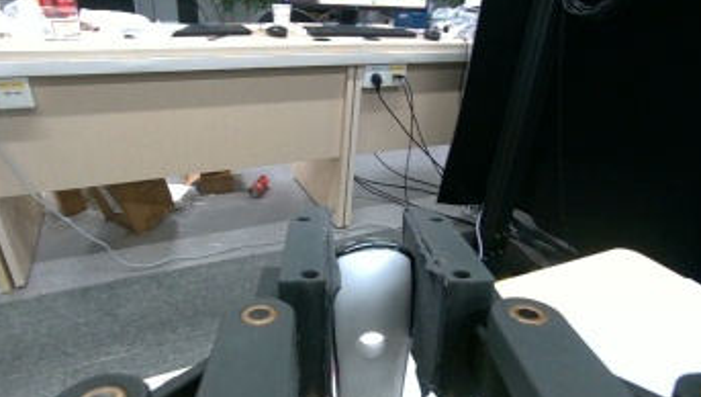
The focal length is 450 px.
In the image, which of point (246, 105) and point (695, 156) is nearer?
point (695, 156)

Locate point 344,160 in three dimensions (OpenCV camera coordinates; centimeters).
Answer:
(-2.7, -14.9, 177.1)

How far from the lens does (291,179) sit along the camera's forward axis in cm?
233.4

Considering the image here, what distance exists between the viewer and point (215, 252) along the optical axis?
1.680 metres

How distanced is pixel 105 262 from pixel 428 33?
1.529 meters

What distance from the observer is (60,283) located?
145.0cm

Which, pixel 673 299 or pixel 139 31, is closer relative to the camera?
pixel 673 299

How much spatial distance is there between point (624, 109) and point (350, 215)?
1.101 metres

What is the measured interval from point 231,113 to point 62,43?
513 millimetres

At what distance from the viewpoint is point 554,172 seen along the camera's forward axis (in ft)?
4.946

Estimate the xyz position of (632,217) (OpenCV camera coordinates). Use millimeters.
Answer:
(803, 57, 1295)

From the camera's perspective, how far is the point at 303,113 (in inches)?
63.02

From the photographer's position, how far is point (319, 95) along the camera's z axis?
5.221ft

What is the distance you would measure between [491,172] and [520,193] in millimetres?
149

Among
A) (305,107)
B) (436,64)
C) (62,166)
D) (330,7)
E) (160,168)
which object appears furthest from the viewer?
(330,7)

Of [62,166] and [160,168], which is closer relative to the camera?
[62,166]

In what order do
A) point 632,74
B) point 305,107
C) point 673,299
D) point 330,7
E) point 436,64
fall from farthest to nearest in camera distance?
point 330,7
point 436,64
point 305,107
point 632,74
point 673,299

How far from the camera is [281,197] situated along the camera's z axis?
2136 millimetres

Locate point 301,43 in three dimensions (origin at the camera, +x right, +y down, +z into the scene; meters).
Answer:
(-0.168, -0.519, 1.506)

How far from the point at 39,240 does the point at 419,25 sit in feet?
5.941

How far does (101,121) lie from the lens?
4.274ft

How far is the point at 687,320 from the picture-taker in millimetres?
476

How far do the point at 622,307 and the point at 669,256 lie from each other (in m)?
0.925
